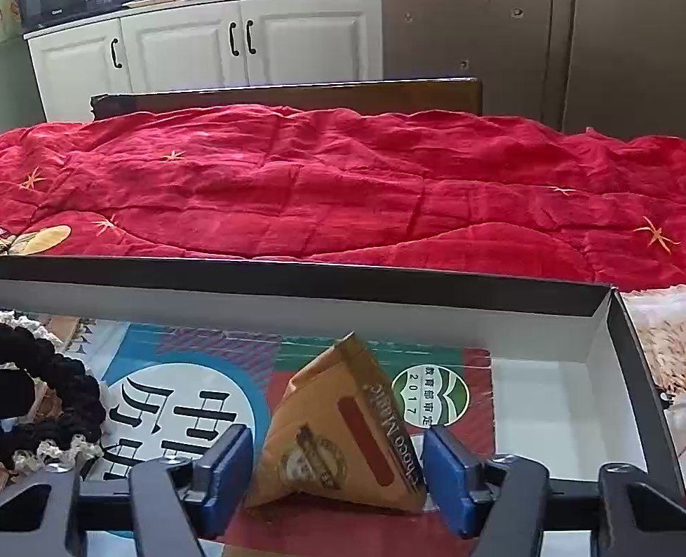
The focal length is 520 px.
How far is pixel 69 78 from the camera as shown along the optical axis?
5.500 feet

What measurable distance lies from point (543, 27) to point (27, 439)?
1.240 metres

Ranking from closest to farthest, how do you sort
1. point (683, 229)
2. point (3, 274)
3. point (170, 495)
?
point (170, 495) → point (3, 274) → point (683, 229)

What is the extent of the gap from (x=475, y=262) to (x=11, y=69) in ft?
7.169

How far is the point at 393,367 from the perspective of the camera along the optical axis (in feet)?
0.654

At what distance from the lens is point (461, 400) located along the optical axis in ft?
0.609

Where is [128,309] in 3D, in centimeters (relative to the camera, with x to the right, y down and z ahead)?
(-9.8, 1.3, 22.3)

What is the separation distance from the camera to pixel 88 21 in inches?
59.76

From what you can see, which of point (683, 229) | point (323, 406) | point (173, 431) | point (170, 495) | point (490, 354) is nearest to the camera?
point (170, 495)

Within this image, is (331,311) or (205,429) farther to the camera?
(331,311)

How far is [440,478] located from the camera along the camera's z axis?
0.356 ft

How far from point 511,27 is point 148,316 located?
1.138 meters

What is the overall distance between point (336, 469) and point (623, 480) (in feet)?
0.275

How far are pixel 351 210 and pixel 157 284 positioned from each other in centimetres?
13.4

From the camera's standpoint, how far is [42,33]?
1571 mm

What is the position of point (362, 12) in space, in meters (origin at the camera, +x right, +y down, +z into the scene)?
(0.060, -0.797, 1.426)

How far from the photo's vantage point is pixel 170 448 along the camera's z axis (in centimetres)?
17.4

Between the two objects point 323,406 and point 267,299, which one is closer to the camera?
point 323,406

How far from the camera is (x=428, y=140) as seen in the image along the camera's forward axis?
38.4 centimetres

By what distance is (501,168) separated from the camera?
0.355 metres

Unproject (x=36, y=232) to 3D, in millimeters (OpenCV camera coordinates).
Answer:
(-215, -35, 322)

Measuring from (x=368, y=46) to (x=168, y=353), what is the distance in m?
1.476

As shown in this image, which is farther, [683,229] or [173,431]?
[683,229]
